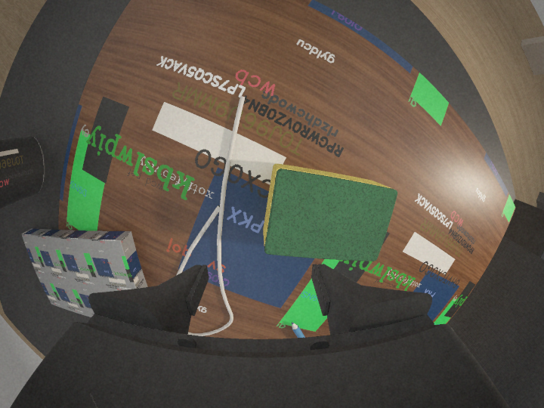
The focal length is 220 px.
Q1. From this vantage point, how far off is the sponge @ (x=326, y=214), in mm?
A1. 144 millimetres.

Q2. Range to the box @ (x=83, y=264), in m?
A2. 0.164 metres.

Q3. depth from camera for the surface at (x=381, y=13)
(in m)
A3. 0.135 metres.

